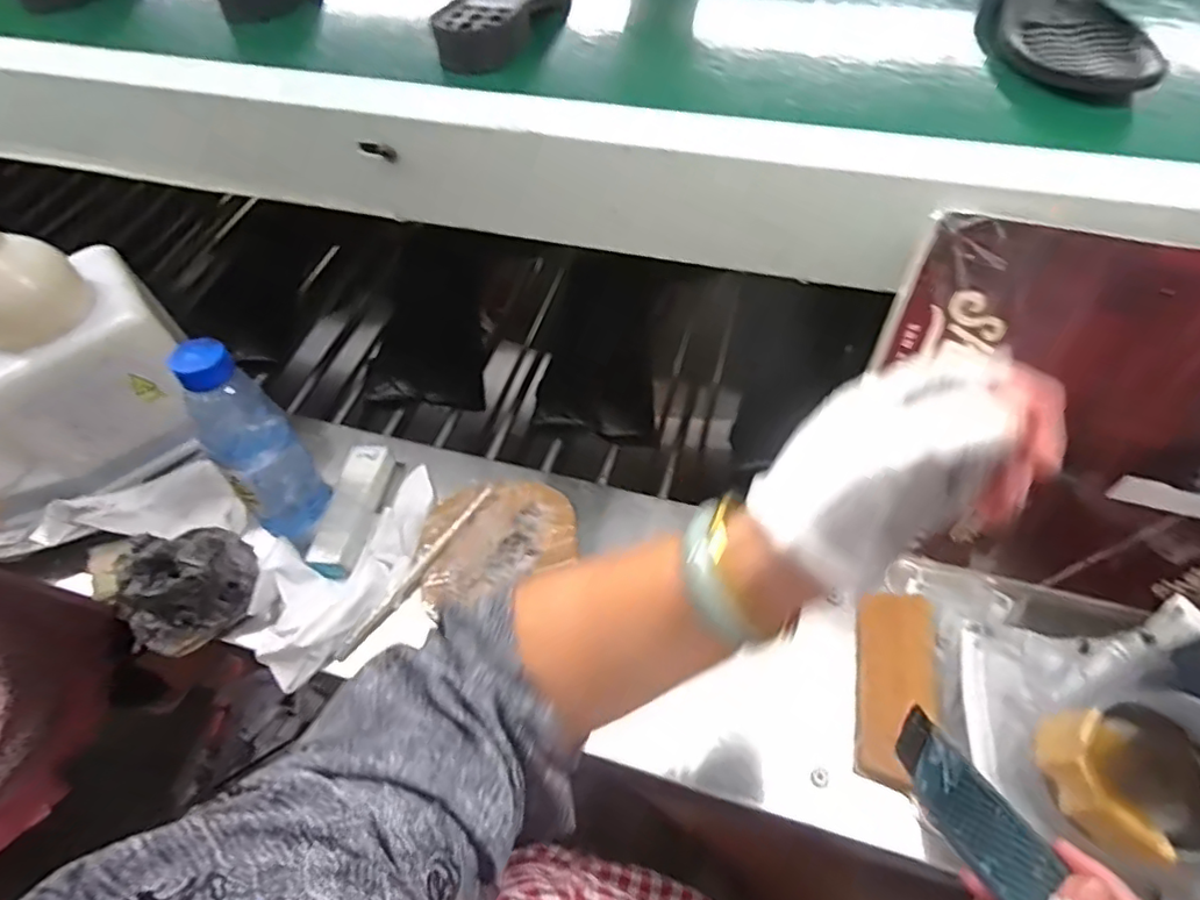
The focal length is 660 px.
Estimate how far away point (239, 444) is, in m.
0.529
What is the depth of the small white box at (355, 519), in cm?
62.0
